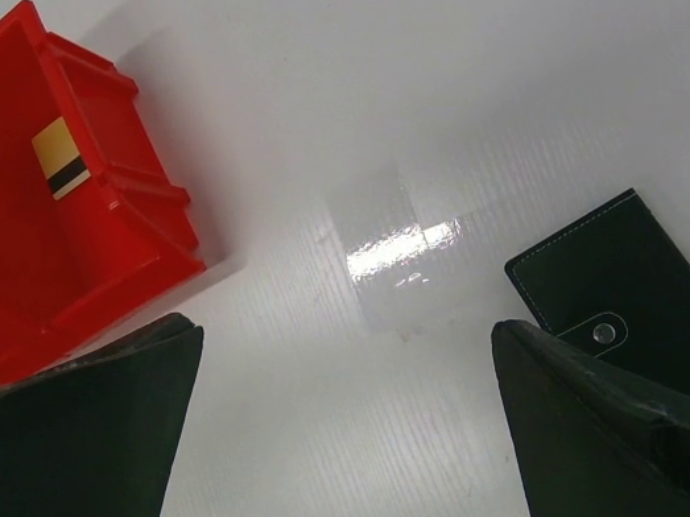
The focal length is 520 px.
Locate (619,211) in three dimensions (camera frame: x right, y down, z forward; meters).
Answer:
(0.135, -0.023, 0.248)

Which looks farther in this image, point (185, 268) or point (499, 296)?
point (185, 268)

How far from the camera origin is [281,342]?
33.1cm

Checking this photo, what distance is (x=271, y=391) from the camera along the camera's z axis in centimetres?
33.3

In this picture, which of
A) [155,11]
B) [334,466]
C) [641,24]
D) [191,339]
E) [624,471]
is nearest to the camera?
[624,471]

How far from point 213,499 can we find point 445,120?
287mm

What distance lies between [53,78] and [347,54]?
17.0 centimetres

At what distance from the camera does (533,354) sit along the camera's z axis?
0.375 ft

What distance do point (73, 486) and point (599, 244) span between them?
241mm

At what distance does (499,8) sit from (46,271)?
1.080ft

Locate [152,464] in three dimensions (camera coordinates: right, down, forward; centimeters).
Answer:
(-4.3, 4.7, 11.6)

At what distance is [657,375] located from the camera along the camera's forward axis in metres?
0.240

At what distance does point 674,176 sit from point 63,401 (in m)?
0.294

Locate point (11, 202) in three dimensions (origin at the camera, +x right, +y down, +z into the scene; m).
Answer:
(-0.222, -0.037, 0.346)

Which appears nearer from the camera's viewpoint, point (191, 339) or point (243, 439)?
point (191, 339)

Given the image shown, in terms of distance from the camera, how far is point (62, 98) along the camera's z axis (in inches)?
11.28

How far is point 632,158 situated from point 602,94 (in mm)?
39

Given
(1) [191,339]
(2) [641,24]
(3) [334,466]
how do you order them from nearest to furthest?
1. (1) [191,339]
2. (2) [641,24]
3. (3) [334,466]

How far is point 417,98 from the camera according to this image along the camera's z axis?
30.8 cm

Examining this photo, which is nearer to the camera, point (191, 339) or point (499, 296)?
point (191, 339)

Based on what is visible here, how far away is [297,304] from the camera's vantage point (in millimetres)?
328

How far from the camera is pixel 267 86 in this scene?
0.337 meters

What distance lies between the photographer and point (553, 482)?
103 millimetres
